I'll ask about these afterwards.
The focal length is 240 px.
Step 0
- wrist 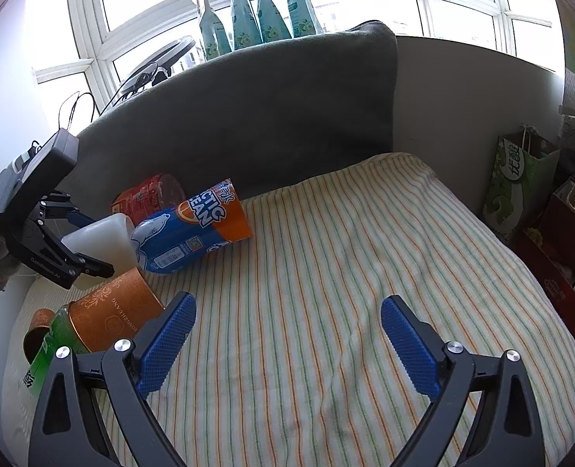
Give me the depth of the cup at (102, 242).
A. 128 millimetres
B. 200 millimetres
B
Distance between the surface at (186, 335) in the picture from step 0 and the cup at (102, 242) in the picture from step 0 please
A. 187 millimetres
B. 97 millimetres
A
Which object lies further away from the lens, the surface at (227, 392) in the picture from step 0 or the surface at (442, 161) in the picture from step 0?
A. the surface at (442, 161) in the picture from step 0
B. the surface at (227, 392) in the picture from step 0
A
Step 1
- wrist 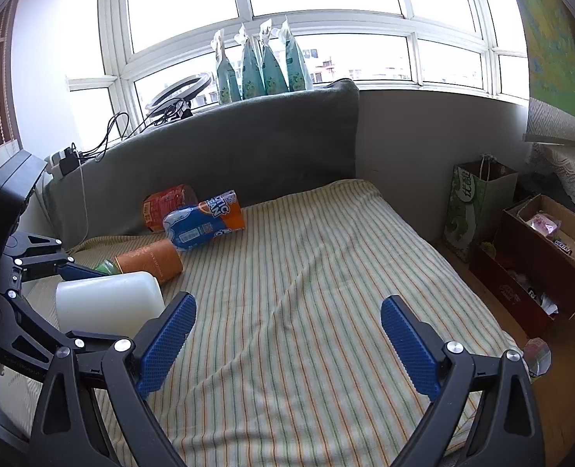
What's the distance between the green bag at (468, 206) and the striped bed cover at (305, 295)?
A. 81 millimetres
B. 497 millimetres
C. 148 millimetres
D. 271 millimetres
B
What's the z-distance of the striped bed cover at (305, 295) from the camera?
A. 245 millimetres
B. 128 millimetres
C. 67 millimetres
A
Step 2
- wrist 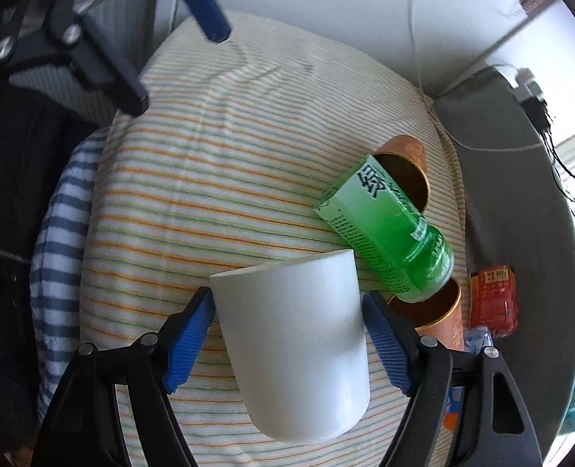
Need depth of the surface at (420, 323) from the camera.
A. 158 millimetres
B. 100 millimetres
A
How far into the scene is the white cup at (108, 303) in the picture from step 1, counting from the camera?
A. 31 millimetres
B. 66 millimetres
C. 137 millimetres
C
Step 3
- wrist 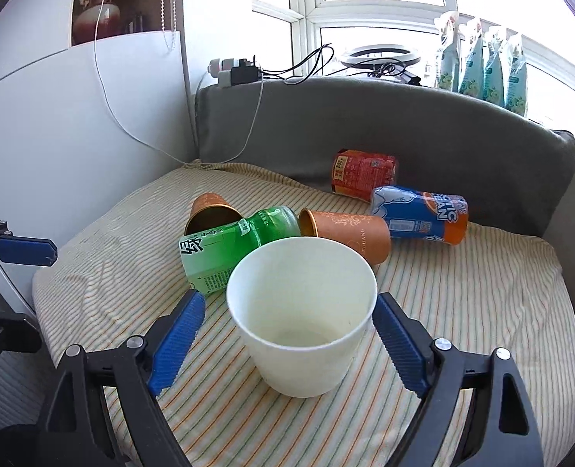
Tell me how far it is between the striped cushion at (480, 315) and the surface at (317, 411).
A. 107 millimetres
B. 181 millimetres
B
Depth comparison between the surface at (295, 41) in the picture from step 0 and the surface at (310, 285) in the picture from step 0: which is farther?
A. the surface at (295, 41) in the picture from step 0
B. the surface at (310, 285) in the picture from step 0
A
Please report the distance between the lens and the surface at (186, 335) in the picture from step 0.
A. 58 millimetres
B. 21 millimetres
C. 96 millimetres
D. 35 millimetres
C
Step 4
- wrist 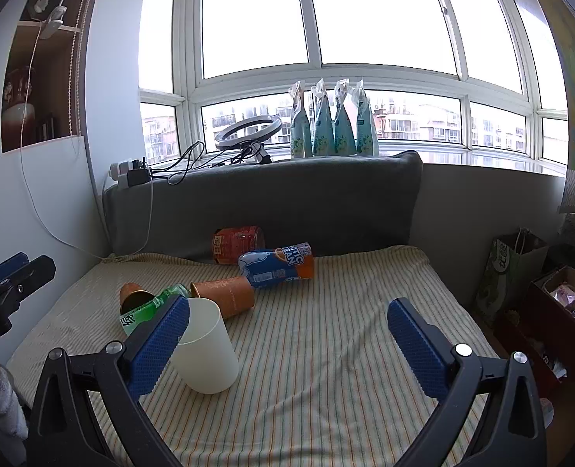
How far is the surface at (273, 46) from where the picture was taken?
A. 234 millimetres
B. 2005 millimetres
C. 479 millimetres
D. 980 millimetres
D
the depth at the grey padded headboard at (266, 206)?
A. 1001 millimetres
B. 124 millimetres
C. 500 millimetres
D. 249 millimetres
C
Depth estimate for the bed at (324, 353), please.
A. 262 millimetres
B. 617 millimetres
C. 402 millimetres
A
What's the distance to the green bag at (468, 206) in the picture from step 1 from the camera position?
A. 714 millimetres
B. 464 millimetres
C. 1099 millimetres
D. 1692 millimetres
B
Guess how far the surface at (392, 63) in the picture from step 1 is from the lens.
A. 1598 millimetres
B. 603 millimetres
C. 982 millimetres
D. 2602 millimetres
C
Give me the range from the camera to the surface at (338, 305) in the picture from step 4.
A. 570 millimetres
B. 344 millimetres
B
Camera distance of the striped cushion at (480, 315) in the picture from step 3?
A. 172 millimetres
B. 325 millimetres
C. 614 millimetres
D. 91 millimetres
A
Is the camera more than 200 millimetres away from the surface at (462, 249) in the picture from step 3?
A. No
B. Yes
B
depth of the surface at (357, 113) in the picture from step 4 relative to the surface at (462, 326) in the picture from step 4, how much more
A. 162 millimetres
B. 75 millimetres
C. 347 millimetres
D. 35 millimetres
C
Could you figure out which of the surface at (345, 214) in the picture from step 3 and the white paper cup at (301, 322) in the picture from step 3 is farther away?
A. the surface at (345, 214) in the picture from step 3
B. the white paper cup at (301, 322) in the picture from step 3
A
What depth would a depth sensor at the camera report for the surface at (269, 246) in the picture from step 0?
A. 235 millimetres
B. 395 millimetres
A
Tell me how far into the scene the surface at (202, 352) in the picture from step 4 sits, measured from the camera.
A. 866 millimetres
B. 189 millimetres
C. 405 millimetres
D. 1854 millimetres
B
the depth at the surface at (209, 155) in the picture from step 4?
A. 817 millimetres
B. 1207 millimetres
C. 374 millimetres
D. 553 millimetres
B
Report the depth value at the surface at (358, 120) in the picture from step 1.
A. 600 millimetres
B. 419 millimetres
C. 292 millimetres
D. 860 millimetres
B
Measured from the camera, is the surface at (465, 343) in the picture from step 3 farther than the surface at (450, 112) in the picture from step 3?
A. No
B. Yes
A
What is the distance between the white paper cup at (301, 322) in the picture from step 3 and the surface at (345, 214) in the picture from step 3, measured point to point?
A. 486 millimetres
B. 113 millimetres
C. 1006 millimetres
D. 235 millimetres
B
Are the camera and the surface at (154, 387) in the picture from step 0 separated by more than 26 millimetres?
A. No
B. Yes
B
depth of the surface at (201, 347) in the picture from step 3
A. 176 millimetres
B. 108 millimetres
A
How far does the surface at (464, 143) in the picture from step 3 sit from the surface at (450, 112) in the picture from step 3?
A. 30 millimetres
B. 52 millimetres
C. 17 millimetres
B
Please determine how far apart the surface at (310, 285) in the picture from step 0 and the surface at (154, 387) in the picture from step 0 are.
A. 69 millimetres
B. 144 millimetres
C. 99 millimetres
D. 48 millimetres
B
